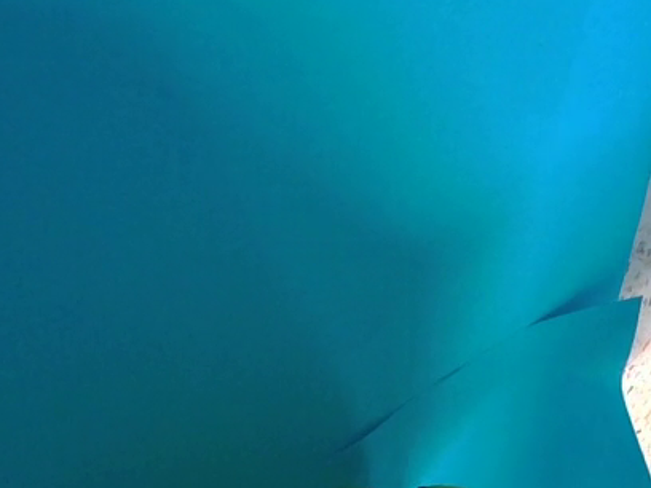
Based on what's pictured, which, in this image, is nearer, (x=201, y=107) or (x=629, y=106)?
(x=201, y=107)

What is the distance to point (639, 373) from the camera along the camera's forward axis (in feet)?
0.458

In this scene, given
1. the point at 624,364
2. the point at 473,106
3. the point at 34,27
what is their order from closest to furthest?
the point at 34,27, the point at 473,106, the point at 624,364

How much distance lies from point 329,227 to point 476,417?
49mm

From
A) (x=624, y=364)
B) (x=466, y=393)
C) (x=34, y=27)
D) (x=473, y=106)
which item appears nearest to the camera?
(x=34, y=27)

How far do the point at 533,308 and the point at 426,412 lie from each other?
25 mm

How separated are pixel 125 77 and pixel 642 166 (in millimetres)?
86

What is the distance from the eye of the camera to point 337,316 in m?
0.073

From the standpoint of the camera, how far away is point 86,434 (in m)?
0.059

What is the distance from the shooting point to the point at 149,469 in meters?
0.065

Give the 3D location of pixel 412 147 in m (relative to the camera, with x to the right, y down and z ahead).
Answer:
(0.010, -0.011, 0.070)

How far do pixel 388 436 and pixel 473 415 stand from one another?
0.019 metres

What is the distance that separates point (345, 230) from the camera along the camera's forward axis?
0.069 meters

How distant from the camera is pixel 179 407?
6.4cm

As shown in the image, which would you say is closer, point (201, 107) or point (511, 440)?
point (201, 107)

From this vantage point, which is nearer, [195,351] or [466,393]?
[195,351]

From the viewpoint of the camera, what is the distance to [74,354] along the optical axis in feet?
0.182

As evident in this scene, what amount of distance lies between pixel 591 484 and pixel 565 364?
0.078 feet

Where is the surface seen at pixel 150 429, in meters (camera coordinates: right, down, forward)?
(-0.017, 0.019, 0.063)

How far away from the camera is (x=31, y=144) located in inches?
1.89

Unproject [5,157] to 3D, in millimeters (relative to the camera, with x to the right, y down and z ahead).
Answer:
(-23, -6, 47)

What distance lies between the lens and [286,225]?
0.210 ft
